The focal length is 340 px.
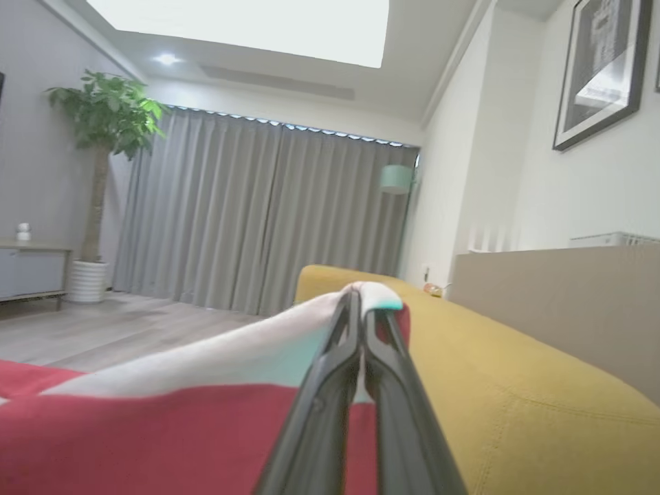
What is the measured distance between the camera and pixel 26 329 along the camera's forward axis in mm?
2196

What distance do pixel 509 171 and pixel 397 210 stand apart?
2.070 metres

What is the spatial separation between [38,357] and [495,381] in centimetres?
225.7

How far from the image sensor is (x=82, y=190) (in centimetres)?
329.1

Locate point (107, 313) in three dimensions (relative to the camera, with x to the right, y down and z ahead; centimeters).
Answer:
(-182.7, 55.1, 287.9)

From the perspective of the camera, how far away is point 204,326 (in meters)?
2.975

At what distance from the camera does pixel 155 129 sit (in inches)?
133.97

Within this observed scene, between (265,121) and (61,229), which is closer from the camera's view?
(61,229)

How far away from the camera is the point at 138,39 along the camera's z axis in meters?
3.410

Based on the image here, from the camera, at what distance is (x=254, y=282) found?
149.23 inches

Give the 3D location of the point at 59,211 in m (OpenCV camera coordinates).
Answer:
(-2.323, -0.306, 3.083)

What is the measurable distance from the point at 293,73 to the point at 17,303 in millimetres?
3061

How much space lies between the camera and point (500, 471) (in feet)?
1.152

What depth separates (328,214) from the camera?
3792 millimetres

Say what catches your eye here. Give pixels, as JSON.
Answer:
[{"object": "red garment", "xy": [124, 439]}]

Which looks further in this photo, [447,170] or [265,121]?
[265,121]

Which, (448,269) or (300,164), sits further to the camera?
(300,164)

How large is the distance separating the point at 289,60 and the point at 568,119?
264.4 centimetres
